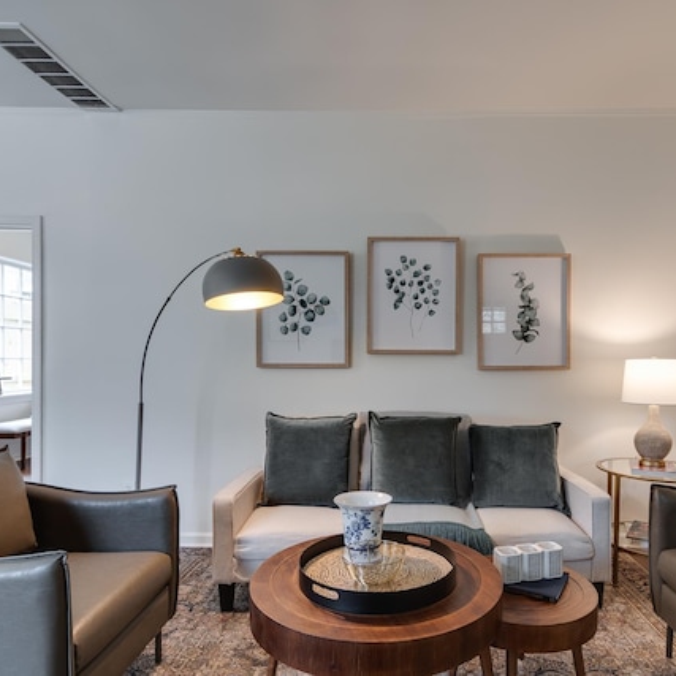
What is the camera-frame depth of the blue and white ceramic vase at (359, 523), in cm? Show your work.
Edges: (362, 490), (362, 565)
True size across the line of sight: about 23.8 cm
Apparent size = 565 - 490 = 75 px
Focal length: about 530 px
Depth = focal length * true size / apparent size = 530 * 23.8 / 75 = 168.2 cm
